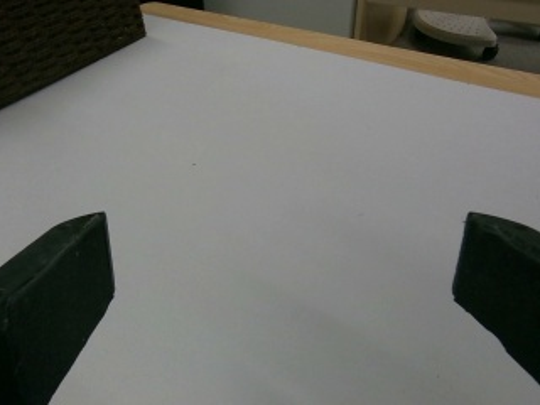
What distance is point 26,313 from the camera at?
6 cm
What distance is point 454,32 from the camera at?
154 cm
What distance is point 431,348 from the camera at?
19 cm
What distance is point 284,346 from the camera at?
20 cm
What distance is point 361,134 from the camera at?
32 cm
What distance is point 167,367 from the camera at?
19 cm
